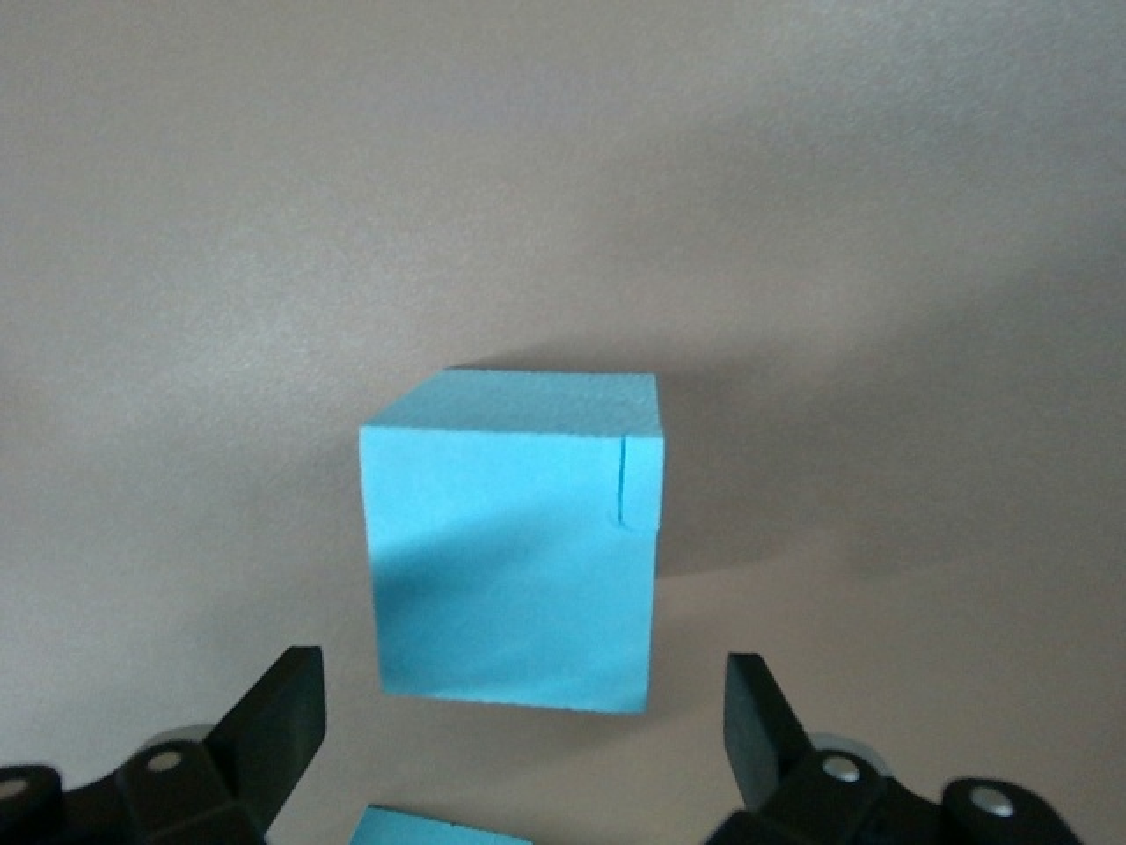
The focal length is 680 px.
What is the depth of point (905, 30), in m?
0.16
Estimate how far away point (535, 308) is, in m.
0.18
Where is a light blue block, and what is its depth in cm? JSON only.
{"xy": [514, 483], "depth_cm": 13.2}
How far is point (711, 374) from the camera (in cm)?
18.2
